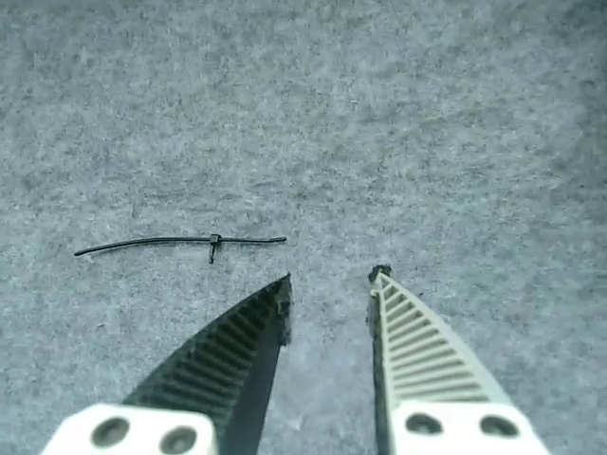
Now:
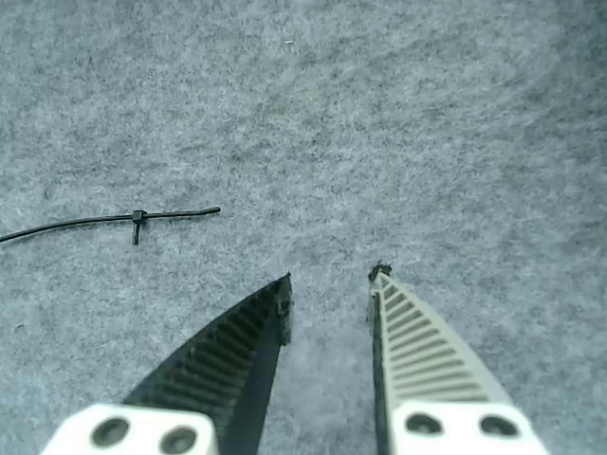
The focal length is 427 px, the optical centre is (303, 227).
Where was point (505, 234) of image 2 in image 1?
[530, 279]
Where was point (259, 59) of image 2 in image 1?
[327, 113]
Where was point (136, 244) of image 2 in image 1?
[211, 262]
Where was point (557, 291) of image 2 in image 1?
[571, 330]
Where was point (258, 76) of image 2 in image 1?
[325, 128]
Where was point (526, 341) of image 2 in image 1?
[543, 371]
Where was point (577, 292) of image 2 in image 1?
[588, 332]
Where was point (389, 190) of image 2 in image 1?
[432, 233]
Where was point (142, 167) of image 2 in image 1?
[220, 197]
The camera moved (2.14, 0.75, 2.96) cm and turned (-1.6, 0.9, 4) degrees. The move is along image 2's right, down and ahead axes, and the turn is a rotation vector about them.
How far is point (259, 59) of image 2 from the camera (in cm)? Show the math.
Same point in image 1: (327, 113)
Lens distortion: small
Without the rotation = (327, 113) rotated by (1.6, -0.9, -4) degrees = (312, 99)
Shift in x = 312 − 259 = 53 px
Pixels from centre = 312 − 303 = 9 px
Depth = (focal length × move right − pixels from centre × move ahead) ÷ shift = (427 × 2.14 − 9 × 2.96) ÷ 53 = (913.78 − 26.64) ÷ 53 = 887.14 ÷ 53 = 16.7 cm
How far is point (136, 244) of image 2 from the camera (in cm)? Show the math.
Same point in image 1: (211, 262)
Lens distortion: small
Without the rotation = (211, 262) rotated by (1.6, -0.9, -4) degrees = (206, 257)
Shift in x = 206 − 136 = 70 px
Pixels from centre = 206 − 303 = -97 px
Depth = (focal length × move right − pixels from centre × move ahead) ÷ shift = (427 × 2.14 − (-97) × 2.96) ÷ 70 = (913.78 − (-287.12)) ÷ 70 = 1200.9 ÷ 70 = 17.2 cm
